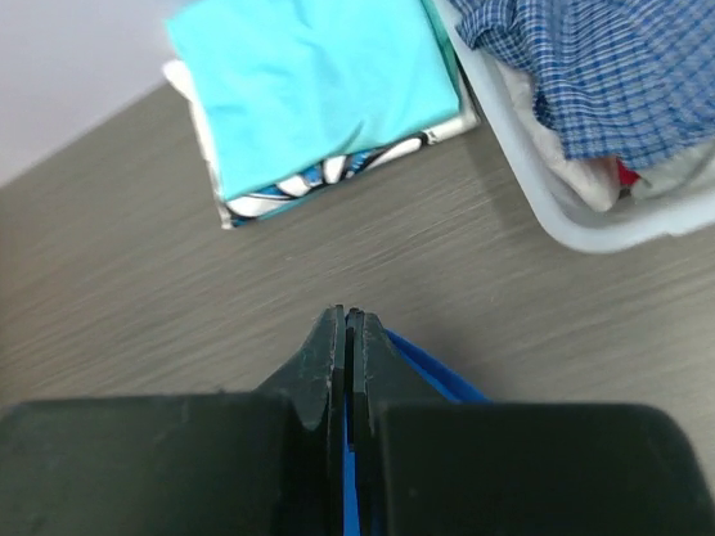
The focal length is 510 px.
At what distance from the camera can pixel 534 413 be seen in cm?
3.4

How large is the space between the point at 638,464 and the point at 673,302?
15.51 inches

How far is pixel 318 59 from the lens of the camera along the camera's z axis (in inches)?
17.63

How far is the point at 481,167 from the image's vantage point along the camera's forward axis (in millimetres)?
430

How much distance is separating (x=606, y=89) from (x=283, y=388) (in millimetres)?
258

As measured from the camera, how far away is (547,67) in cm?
27.3

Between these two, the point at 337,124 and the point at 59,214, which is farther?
the point at 59,214

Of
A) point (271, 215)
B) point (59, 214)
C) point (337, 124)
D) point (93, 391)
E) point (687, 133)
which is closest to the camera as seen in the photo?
point (687, 133)

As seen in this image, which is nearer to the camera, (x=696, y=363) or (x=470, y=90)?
(x=696, y=363)

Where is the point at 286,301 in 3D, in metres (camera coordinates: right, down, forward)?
(-0.068, 0.032, 0.482)

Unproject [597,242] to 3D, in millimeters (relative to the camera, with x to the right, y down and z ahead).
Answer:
(140, -15, 292)

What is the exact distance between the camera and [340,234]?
0.471 m

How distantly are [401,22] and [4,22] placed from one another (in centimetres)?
36.4

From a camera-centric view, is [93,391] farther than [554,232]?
Yes

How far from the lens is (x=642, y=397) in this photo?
361mm

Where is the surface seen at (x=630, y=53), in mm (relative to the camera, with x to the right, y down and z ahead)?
(143, -113, 259)

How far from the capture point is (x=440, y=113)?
405mm

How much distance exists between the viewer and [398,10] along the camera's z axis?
0.411m

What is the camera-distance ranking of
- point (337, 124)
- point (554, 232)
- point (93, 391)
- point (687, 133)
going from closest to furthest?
1. point (687, 133)
2. point (554, 232)
3. point (337, 124)
4. point (93, 391)

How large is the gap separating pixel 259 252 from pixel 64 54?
28.5 cm

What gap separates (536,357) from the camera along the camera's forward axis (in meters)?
0.392

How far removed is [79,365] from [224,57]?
37.7 centimetres

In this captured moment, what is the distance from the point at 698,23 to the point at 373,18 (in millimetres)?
252
